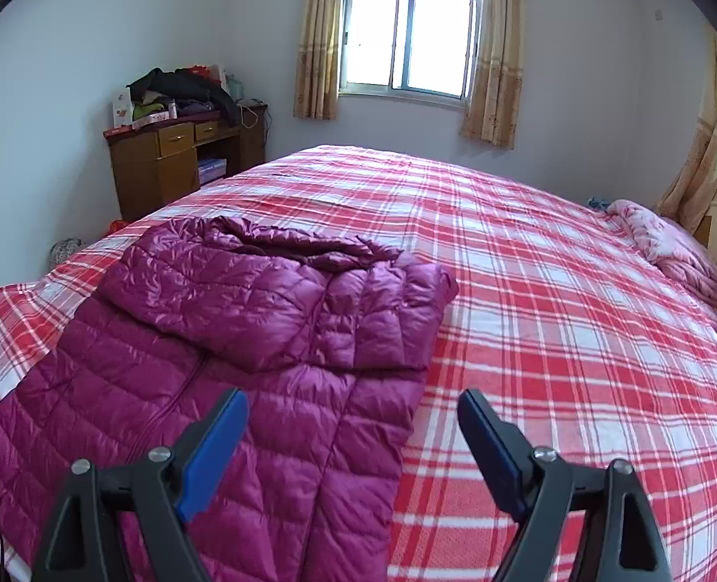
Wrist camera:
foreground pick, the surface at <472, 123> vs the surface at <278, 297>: the surface at <278, 297>
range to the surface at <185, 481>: 6 centimetres
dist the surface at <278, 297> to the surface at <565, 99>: 250 centimetres
